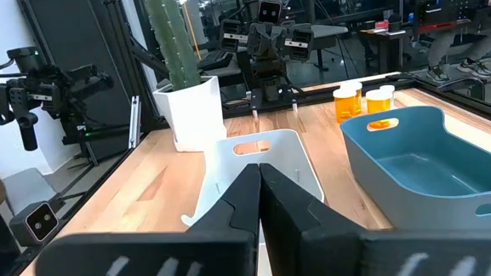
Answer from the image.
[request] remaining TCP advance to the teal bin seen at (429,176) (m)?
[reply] 0.227 metres
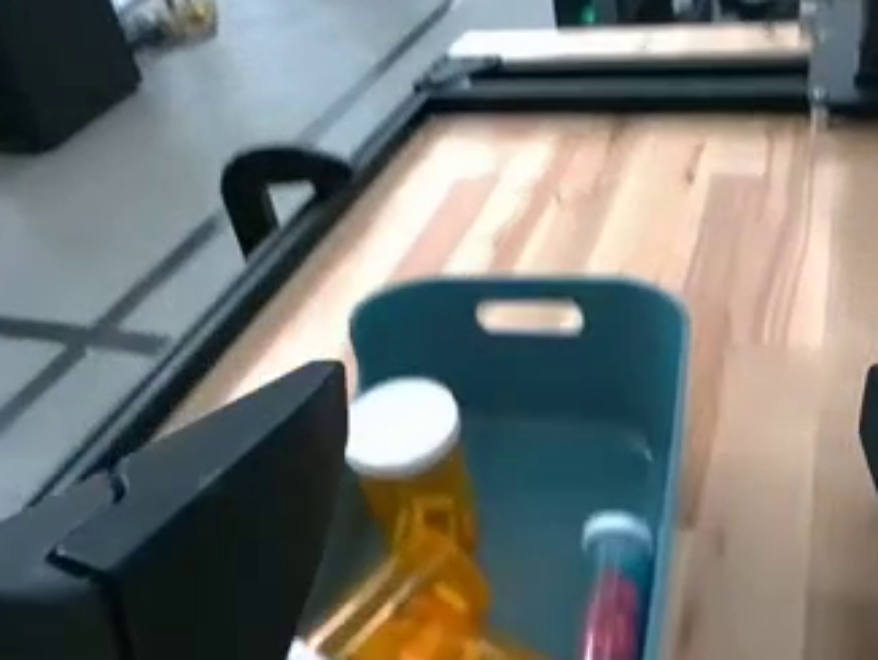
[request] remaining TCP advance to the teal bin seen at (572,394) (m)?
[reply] 0.254 metres
